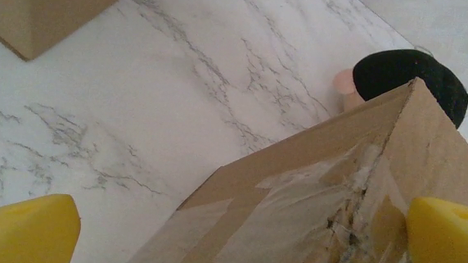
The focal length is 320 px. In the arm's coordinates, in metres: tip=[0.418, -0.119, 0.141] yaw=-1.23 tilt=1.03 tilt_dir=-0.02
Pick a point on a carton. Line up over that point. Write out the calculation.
Carton: pixel (294, 228)
Spot straight below the gripper: (132, 232)
Error right in the picture ≈ 0.011 m
Error up in the picture ≈ -0.004 m
Picture right, in the arm's axes = (cos(yaw), sin(yaw)) = (cos(-1.23), sin(-1.23)) = (0.334, -0.942)
Picture up, in the arm's axes = (-sin(yaw), cos(yaw)) = (0.942, 0.334)
Move = error right × picture right + error up × picture up = 0.011 × (0.334, -0.942) + (-0.004) × (0.942, 0.334) = (0.000, -0.012) m
New position = tip + move = (0.418, -0.119) + (0.000, -0.012) = (0.418, -0.131) m
Distance to move = √(0.000² + (-0.012)²) = 0.012 m
Lined up already (within 0.02 m)? 0.012 < 0.02, so yes
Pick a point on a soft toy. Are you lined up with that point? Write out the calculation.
Soft toy: pixel (381, 72)
Spot straight below the gripper: (132, 232)
Error right in the picture ≈ 0.187 m
Error up in the picture ≈ 0.142 m
Picture right, in the arm's axes = (cos(yaw), sin(yaw)) = (cos(-1.23), sin(-1.23)) = (0.334, -0.942)
Picture up, in the arm's axes = (-sin(yaw), cos(yaw)) = (0.942, 0.334)
Move = error right × picture right + error up × picture up = 0.187 × (0.334, -0.942) + 0.142 × (0.942, 0.334) = (0.196, -0.129) m
New position = tip + move = (0.418, -0.119) + (0.196, -0.129) = (0.614, -0.248) m
Distance to move = √(0.196² + (-0.129)²) = 0.235 m
Lined up (within 0.02 m)? 0.235 ≥ 0.02, so no
